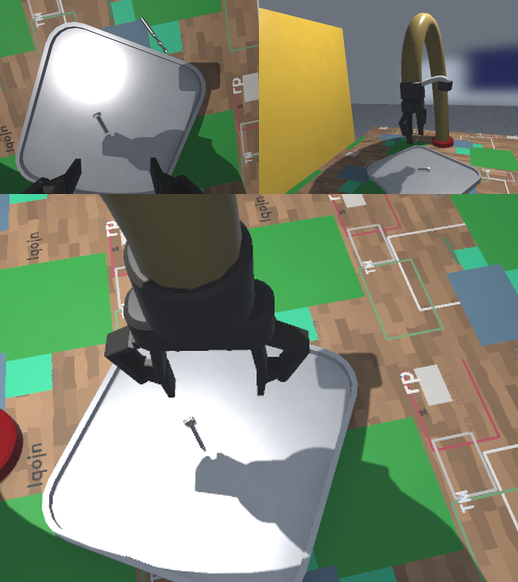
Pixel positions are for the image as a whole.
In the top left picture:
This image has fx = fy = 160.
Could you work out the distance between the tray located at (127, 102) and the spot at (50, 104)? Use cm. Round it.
They're about 13cm apart.

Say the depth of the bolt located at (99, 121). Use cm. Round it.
It's roughly 26cm from the lens.

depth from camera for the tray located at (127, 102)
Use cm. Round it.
Roughly 27cm.

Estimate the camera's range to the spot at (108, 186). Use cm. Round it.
Around 29cm.

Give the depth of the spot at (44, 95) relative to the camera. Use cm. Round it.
26cm from the camera.

